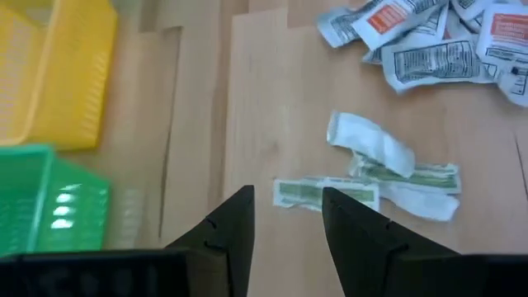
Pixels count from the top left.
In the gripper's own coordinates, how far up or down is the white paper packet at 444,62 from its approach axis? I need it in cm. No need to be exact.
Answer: Up: 5 cm
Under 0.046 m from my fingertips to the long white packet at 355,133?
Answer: No
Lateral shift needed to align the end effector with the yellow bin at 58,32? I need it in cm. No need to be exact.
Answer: Left: 14 cm
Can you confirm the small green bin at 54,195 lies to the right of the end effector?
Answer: No
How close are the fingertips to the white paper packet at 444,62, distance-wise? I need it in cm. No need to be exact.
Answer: 12 cm
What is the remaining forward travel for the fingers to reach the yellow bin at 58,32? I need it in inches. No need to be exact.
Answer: 4 in
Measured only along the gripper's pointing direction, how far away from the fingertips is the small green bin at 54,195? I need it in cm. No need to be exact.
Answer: 3 cm
